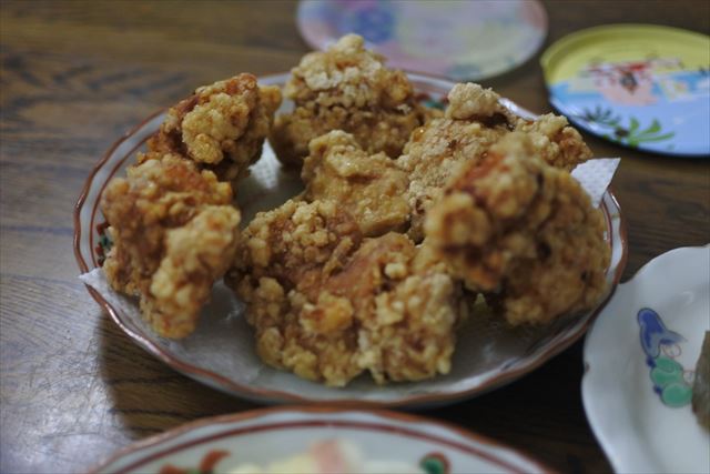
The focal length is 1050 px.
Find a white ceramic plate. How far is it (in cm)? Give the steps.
Location: (234, 336)
Opposite edges: (79, 261), (567, 345)
Apparent span = sqrt((567 - 79)^2 + (345 - 261)^2) = 495 px
Actual span: about 18.2 cm
Depth = focal length * actual span / apparent span = 1050 * 18.2 / 495 = 38.6 cm
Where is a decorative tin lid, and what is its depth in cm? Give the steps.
Location: (636, 87)
Opposite edges: (543, 58), (709, 109)
Apparent span = sqrt((709 - 543)^2 + (109 - 58)^2) = 174 px
Actual span: about 9.4 cm
Depth = focal length * actual span / apparent span = 1050 * 9.4 / 174 = 56.7 cm
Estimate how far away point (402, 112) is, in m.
0.46
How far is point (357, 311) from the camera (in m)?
0.37
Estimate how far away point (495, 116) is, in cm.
42.5
